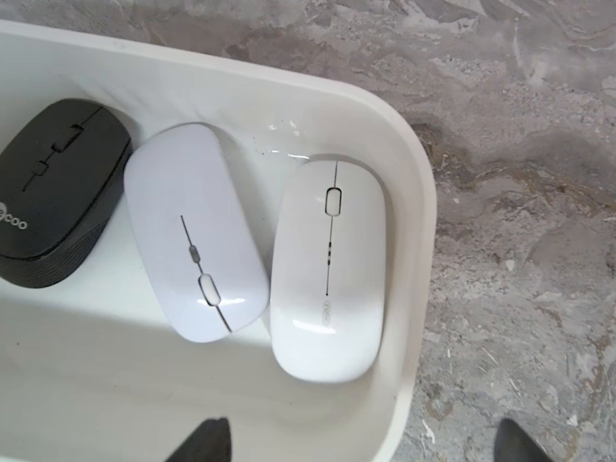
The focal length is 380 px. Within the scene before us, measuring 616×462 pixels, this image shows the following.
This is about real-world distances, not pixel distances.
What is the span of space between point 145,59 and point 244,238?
8.9 cm

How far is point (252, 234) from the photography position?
0.740 ft

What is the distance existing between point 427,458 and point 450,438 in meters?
0.016

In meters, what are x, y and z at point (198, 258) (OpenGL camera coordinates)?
(-0.054, -0.013, -0.206)

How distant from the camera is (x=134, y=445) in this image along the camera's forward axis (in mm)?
173

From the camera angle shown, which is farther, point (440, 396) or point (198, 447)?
point (440, 396)

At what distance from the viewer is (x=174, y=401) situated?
209mm

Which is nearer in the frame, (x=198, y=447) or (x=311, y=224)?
(x=198, y=447)

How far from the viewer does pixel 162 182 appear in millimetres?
214

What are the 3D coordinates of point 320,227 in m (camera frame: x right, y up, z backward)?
(0.007, 0.002, -0.190)

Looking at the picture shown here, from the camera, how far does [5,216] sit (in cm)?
21.4

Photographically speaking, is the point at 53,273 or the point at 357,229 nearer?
the point at 357,229

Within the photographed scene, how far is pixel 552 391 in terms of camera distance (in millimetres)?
195

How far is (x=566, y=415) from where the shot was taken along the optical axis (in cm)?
19.3

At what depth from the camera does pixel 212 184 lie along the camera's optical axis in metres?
0.211

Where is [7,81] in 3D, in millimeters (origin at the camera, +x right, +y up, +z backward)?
(-144, 68, -207)

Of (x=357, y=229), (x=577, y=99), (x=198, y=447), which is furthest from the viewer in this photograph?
(x=577, y=99)

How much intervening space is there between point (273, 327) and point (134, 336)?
85 millimetres

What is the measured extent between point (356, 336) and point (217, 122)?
0.447ft

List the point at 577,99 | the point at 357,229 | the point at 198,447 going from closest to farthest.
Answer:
the point at 198,447 → the point at 357,229 → the point at 577,99

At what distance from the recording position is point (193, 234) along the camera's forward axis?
0.679 ft

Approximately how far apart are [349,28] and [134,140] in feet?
0.476

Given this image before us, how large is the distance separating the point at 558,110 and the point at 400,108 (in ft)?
0.320
